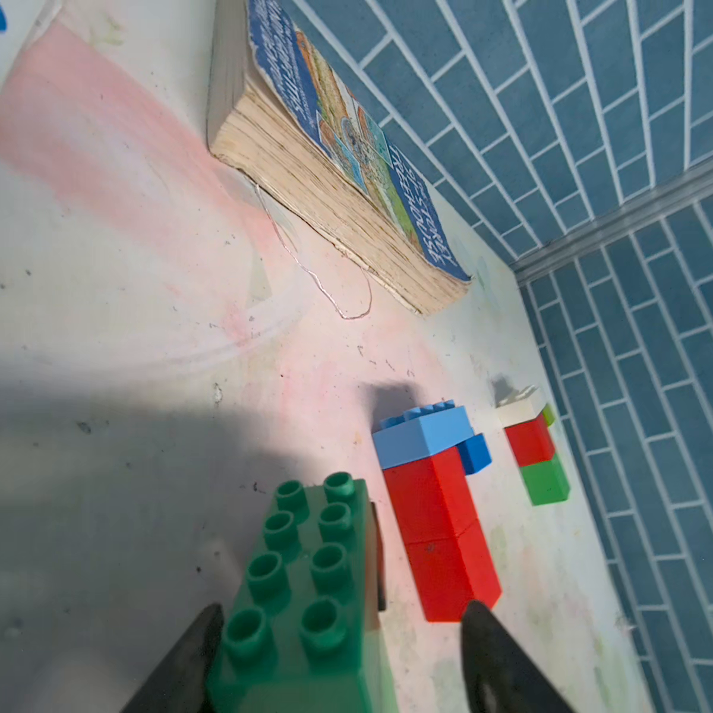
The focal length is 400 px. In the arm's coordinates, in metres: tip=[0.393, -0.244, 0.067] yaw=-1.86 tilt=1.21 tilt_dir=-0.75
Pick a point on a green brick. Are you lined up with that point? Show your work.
Green brick: at (544, 479)
Spot straight below the gripper: (212, 615)
Error right in the picture ≈ 0.324 m
Error up in the picture ≈ 0.111 m
Picture right, in the arm's axes = (cos(yaw), sin(yaw)) = (cos(-1.86), sin(-1.86)) = (-0.285, -0.958)
Picture up, in the arm's axes = (-sin(yaw), cos(yaw)) = (0.958, -0.285)
Move = error right * picture right + error up * picture up = 0.324 * (-0.285, -0.958) + 0.111 * (0.958, -0.285) = (0.014, -0.342) m
Target = tip + move = (0.393, -0.244) + (0.014, -0.342) = (0.407, -0.586) m
Length of the move = sqrt(0.014^2 + (-0.342)^2) = 0.342 m
Lined up (within 0.02 m)? 0.342 >= 0.02, so no
